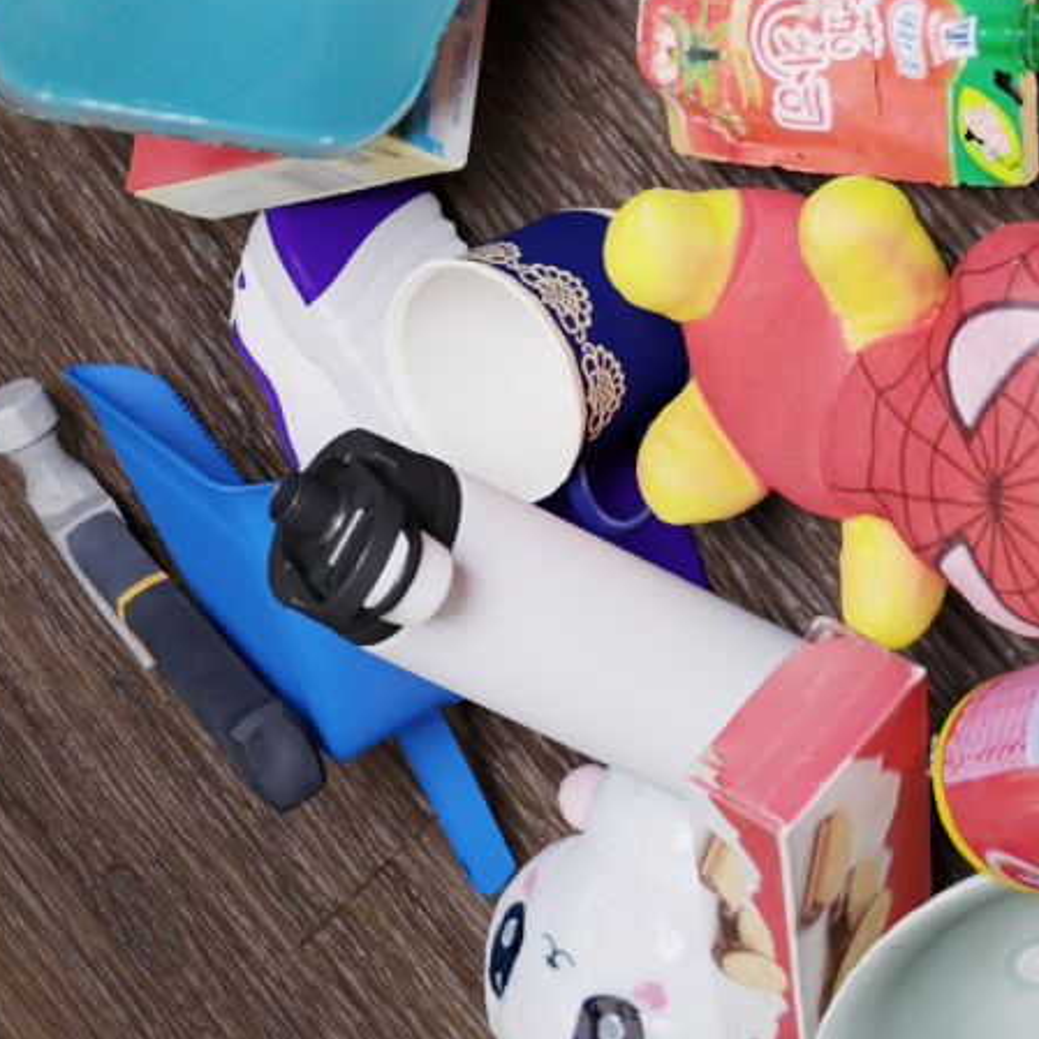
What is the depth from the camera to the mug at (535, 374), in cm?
72.7
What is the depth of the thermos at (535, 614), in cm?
68.4
